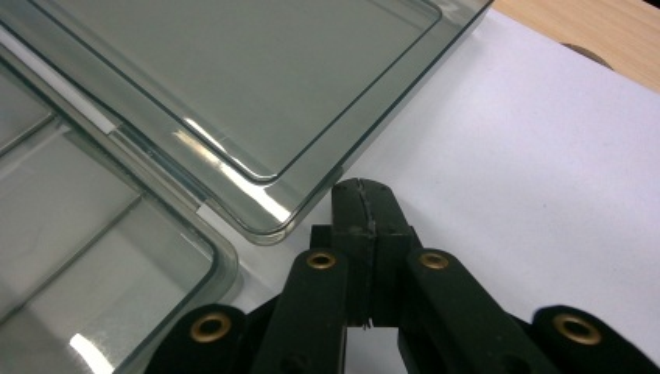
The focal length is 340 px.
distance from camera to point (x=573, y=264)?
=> I'd estimate 4.4in.
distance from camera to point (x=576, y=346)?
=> I'd estimate 2.0in.
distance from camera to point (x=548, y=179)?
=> I'd estimate 4.8in.
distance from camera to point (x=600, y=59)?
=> I'd estimate 7.0in.
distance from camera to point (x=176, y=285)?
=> I'd estimate 4.1in.
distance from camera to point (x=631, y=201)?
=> I'd estimate 4.7in.
